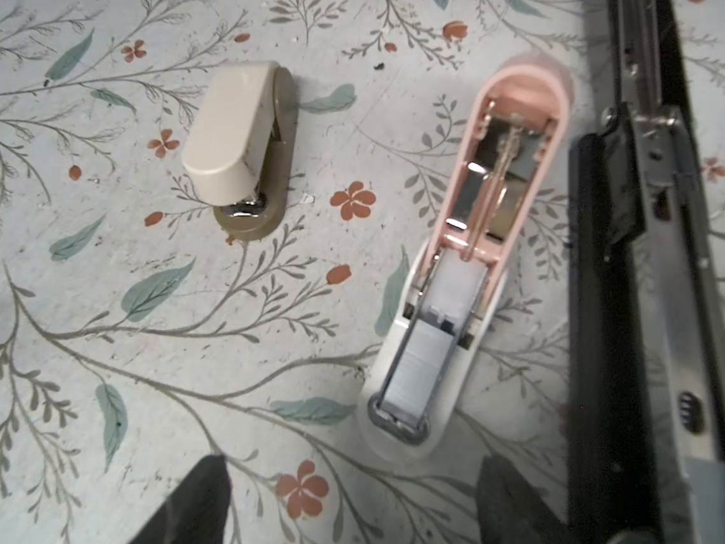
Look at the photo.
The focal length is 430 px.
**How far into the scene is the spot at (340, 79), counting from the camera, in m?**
0.191 meters

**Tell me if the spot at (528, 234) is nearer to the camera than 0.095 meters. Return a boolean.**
false

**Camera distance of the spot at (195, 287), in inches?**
6.5 inches

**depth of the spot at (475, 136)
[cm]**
10.8 centimeters

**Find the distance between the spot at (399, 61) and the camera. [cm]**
19.0 centimeters

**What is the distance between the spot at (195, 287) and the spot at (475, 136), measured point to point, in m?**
0.116 meters

